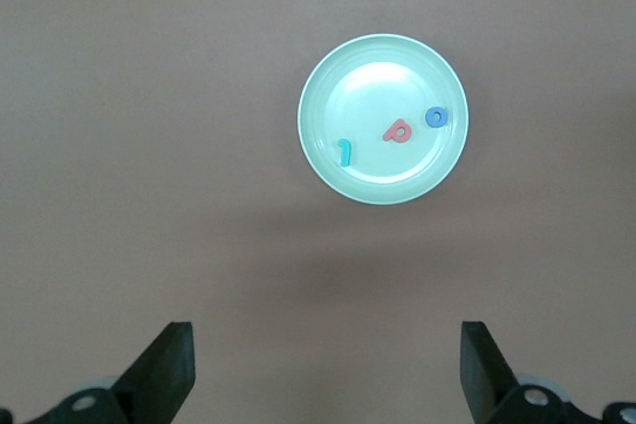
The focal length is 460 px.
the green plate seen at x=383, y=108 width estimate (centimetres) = 19.7
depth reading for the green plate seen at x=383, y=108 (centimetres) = 54.3
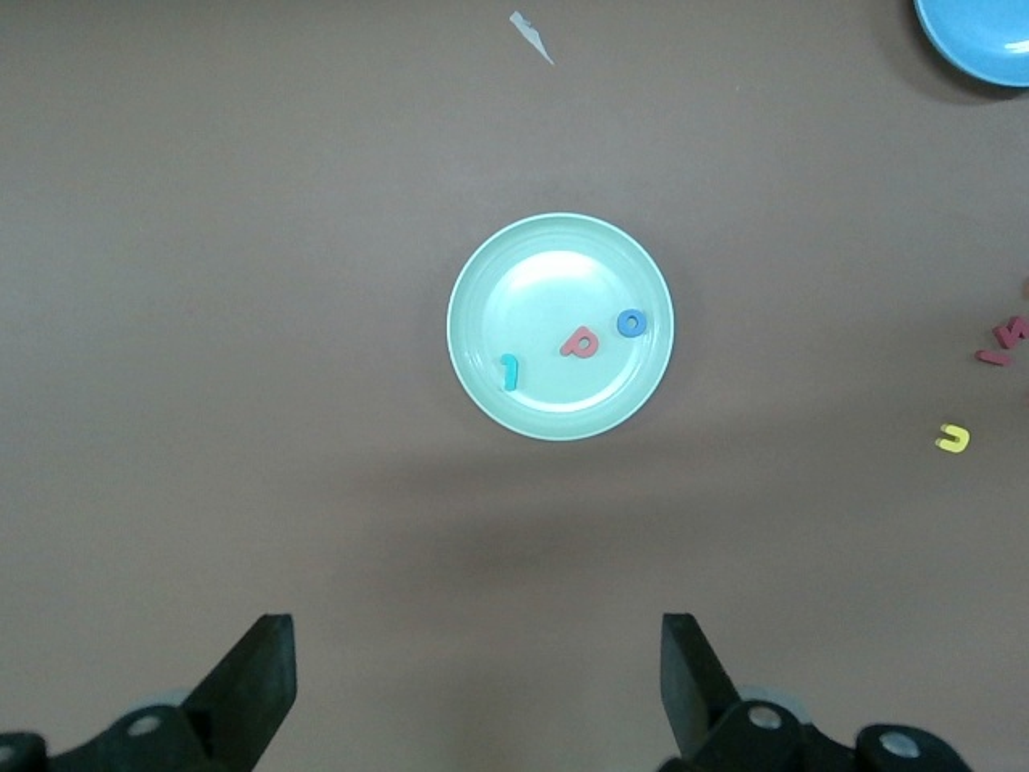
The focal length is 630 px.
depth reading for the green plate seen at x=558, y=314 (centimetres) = 56.0
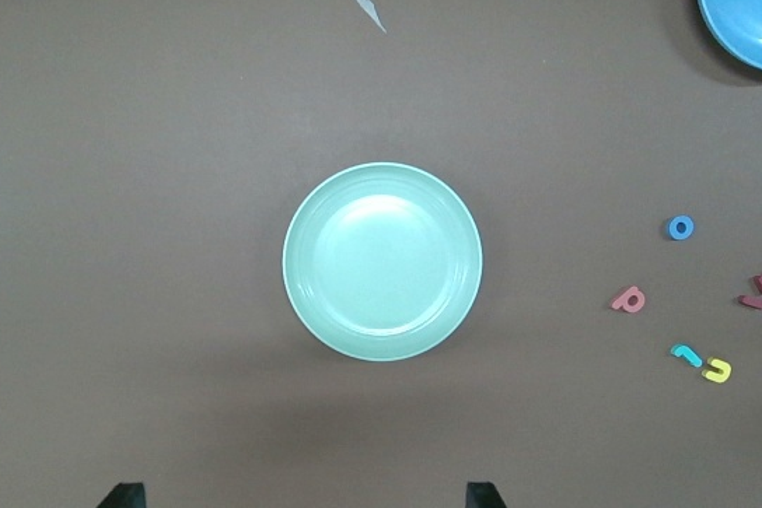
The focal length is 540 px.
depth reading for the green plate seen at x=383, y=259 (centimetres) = 55.5
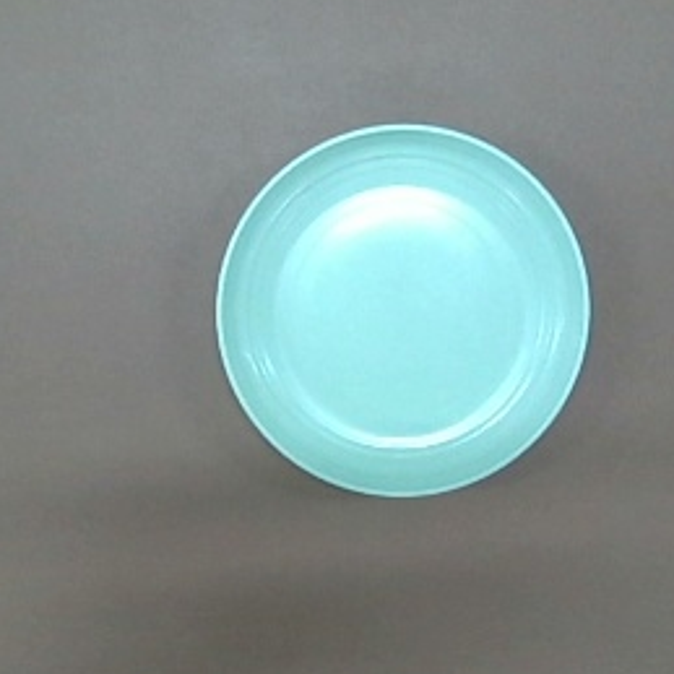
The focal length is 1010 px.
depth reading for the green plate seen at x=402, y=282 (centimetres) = 55.0
